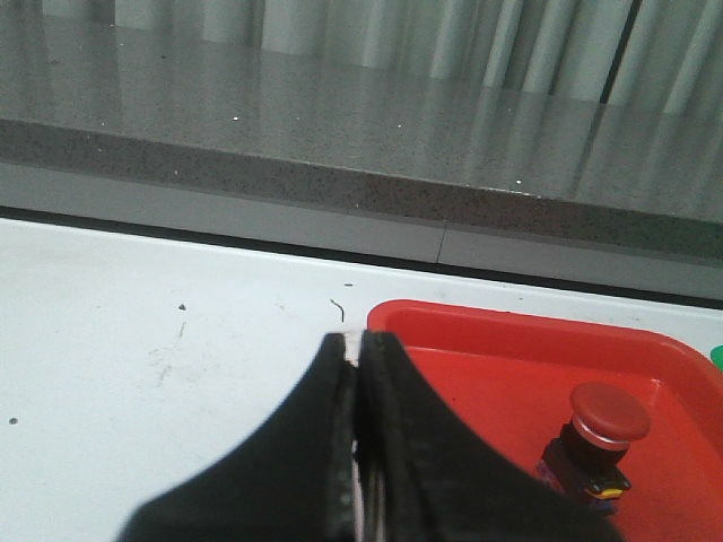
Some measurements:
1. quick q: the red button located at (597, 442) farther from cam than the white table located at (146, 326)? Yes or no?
No
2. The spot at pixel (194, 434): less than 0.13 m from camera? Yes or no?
No
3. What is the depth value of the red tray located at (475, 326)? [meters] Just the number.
0.425
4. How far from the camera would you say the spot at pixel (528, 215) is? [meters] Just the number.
0.523
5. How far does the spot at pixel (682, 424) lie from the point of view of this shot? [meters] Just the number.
0.393
